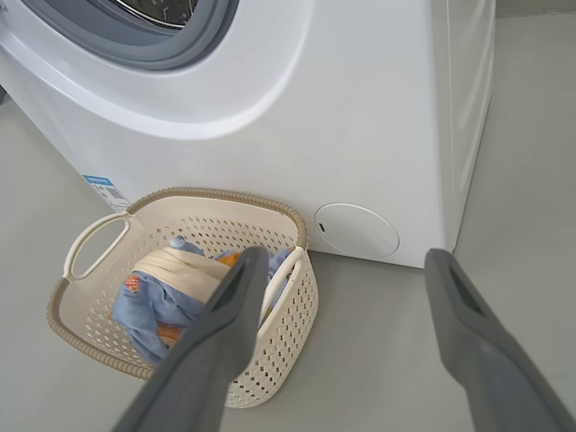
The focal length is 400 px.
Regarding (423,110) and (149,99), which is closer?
(423,110)

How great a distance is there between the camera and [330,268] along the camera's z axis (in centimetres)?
53.8

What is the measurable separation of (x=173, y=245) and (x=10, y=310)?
1.347 feet

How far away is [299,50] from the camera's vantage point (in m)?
0.31

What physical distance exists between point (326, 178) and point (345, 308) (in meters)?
0.17

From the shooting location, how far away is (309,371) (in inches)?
17.90

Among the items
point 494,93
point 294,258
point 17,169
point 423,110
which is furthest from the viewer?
point 17,169

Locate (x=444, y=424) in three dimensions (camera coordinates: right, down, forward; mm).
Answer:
(147, 196, 370)

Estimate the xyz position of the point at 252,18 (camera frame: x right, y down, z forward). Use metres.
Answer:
(-0.030, -0.164, 0.328)

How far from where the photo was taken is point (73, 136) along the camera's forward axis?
0.58 m

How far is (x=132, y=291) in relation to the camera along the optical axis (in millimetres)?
454

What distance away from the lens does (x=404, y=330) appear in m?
0.45

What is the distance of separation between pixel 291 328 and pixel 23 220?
2.427ft

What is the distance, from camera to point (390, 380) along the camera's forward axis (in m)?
0.42

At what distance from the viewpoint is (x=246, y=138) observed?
0.42 metres

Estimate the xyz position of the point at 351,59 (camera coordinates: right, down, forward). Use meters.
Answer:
(0.048, -0.119, 0.295)

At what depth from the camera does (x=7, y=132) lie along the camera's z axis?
127.4 centimetres

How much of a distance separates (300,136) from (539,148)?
40.2 centimetres

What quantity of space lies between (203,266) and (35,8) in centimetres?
32.8

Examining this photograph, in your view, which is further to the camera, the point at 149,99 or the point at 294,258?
the point at 149,99

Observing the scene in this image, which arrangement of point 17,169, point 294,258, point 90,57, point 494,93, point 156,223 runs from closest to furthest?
1. point 294,258
2. point 90,57
3. point 156,223
4. point 494,93
5. point 17,169

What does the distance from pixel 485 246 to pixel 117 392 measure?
1.600 feet

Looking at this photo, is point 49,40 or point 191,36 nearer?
point 191,36
